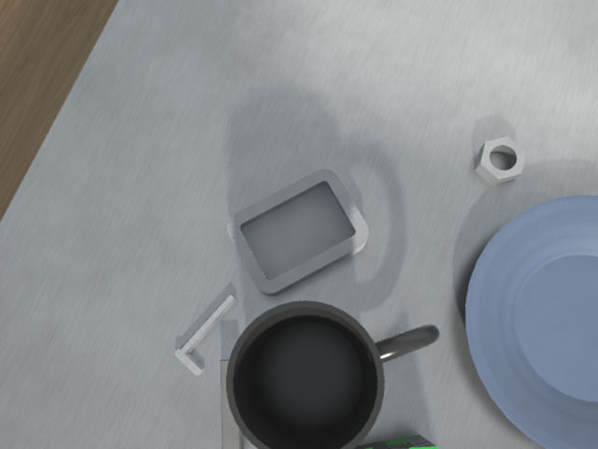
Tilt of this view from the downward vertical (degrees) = 14°
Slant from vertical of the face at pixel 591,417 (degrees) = 63°
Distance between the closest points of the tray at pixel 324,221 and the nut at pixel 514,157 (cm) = 8.2 cm
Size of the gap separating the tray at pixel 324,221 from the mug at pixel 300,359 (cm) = 1.8 cm
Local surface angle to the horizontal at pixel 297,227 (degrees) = 0°
